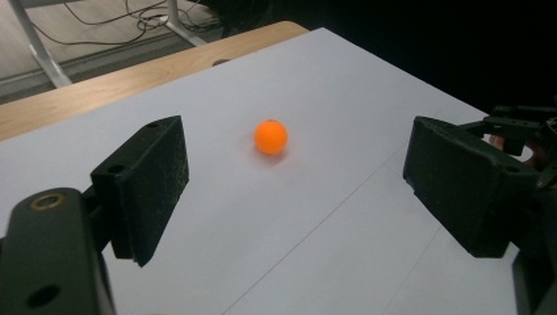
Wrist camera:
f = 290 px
> What distance separates the ball at pixel column 271, row 137 from the camera? Use a full sentence.
In this image, the depth of the ball at pixel column 271, row 137 is roughly 325 mm.
> So which is further, pixel column 394, row 40 or pixel column 212, row 142? Use a full sentence.
Out of pixel column 394, row 40 and pixel column 212, row 142, the one further from the camera is pixel column 394, row 40.
> How far off is pixel column 218, row 269 from whoever took this picture? Use a full sentence.
Relative to the camera, pixel column 218, row 269 sits at a depth of 250 mm.
> the depth at pixel column 99, row 227? Use a full sentence.
Pixel column 99, row 227 is at a depth of 69 mm.
> how far between the ball at pixel column 271, row 137 and pixel column 99, row 227
Use a full sentence.
The 3D distance between the ball at pixel column 271, row 137 and pixel column 99, row 227 comes to 262 mm.
